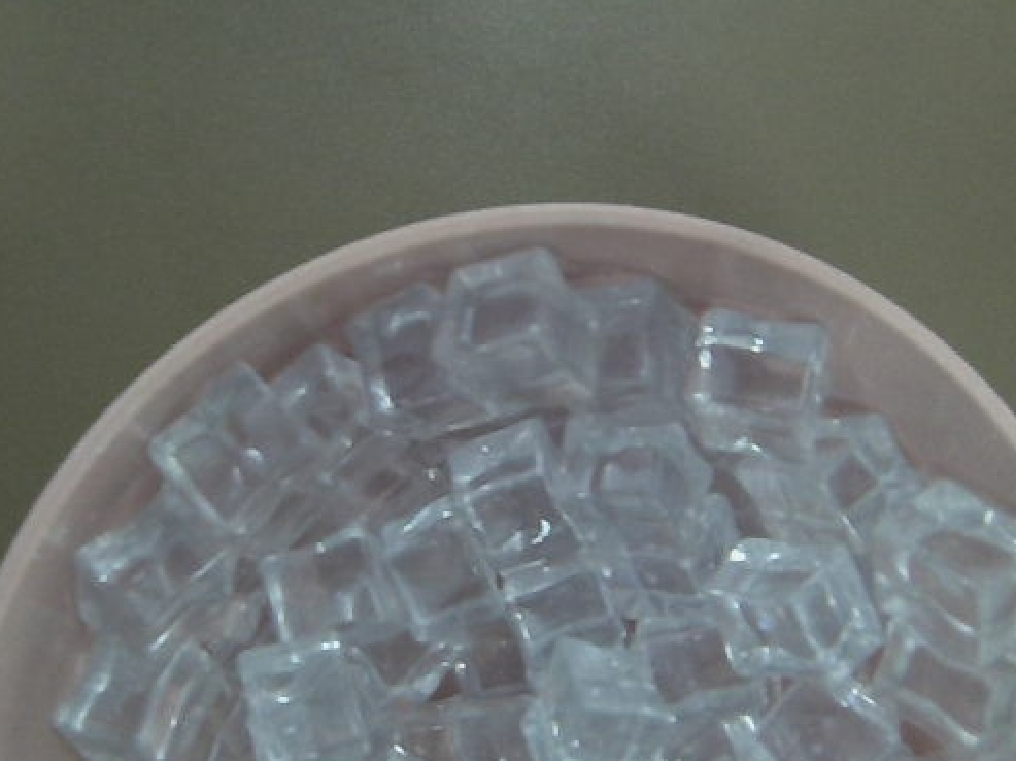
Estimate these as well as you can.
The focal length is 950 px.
Q: For the ice at <514, 341>, is its width over 10 millimetres?
A: Yes
